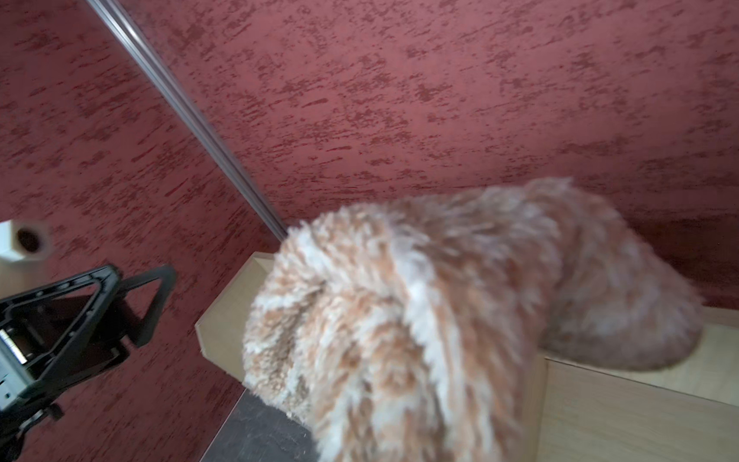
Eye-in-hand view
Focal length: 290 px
Which is nearer to the camera, would you say: pixel (254, 452) or pixel (231, 48)?
a) pixel (254, 452) b) pixel (231, 48)
-> b) pixel (231, 48)
From this vantage point, how far off is pixel (286, 189)?
a) 525 millimetres b) 758 millimetres
-> b) 758 millimetres
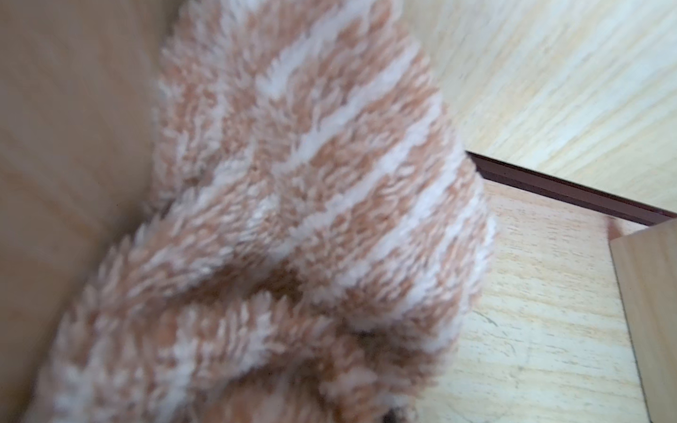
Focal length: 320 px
Which is nearer to the camera, would you say: pixel (487, 63) or pixel (593, 255)?
a) pixel (593, 255) b) pixel (487, 63)
-> b) pixel (487, 63)
From this vantage point, how far off is pixel (603, 184)?
a) 118 millimetres b) 39 millimetres c) 23 millimetres d) 68 millimetres
-> a) 118 millimetres
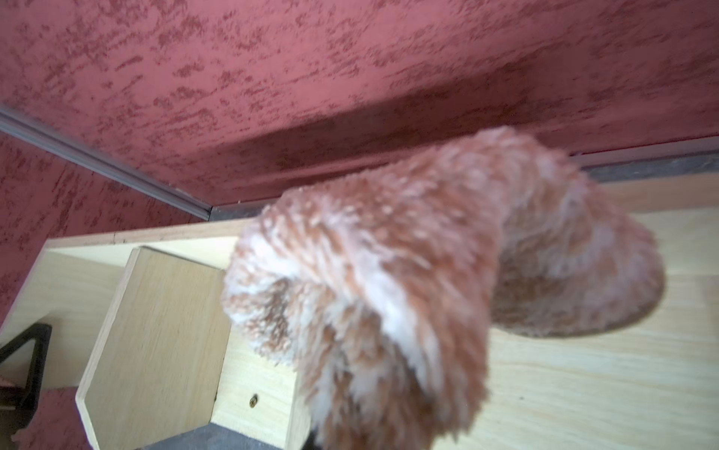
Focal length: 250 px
Which is nearer to the camera, would you say: pixel (60, 155) or pixel (196, 383)?
a) pixel (196, 383) b) pixel (60, 155)
-> a) pixel (196, 383)
From this vantage point, how far off is pixel (351, 155)?
a) 262 millimetres b) 512 millimetres c) 1965 millimetres d) 1003 millimetres
-> b) 512 millimetres
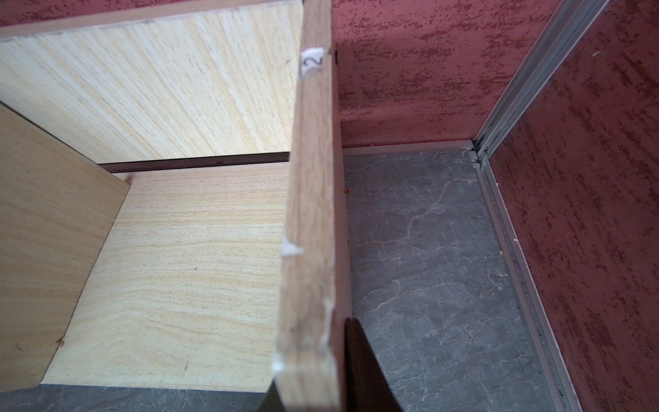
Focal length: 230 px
Which is nearer to the camera, would you say: pixel (425, 281) or pixel (197, 54)?
a) pixel (197, 54) b) pixel (425, 281)
-> a) pixel (197, 54)
From this vantage point, how far off is pixel (550, 307)?
a) 378 millimetres b) 153 millimetres c) 241 millimetres d) 97 millimetres
-> a) 378 millimetres
